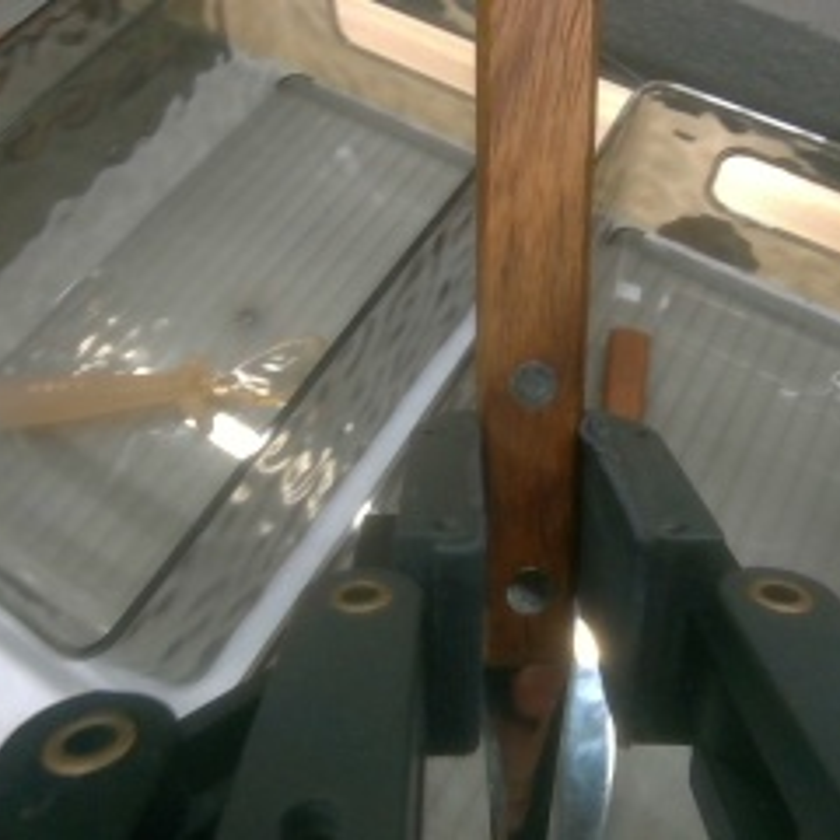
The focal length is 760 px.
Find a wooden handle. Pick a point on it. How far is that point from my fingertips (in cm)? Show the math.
Where the fingertips would meet: at (521, 464), depth ≈ 11.2 cm
Wooden handle: at (547, 239), depth ≈ 8.3 cm
Ahead = object depth - fingertip depth = 8.3 - 11.2 = -2.9 cm
Right of the fingertips ≈ 0.1 cm
Down from the fingertips ≈ -2.6 cm
Total distance = √(ahead² + right² + down²) = √((-2.9)² + 0.1² + (-2.6)²) = 3.9 cm
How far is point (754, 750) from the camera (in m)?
0.061
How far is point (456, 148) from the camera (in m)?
0.358
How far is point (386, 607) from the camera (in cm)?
6.6
